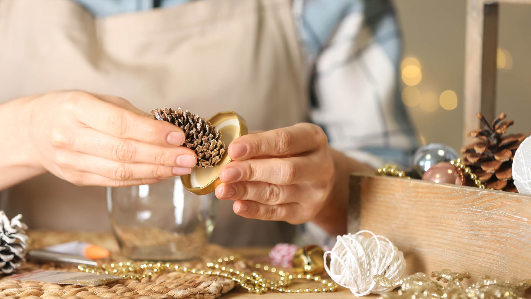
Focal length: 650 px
### please estimate depth for the gold jar lid
0.459 meters

### What's the depth to the glass jar @ (x=161, y=221)?
0.517 meters

### Less than 1 meter between the lens and the gold bead chain @ (x=220, y=270)? Reply YES or NO.
YES

### Any idea how far the pine cone @ (x=493, y=154) is from the gold jar lid @ (x=212, y=174)?
0.207 meters

### What's the depth to the pine cone @ (x=493, y=154)?
0.479 meters

### At what distance from the camera does the white twine ball @ (x=364, y=262) appear?
0.443 meters

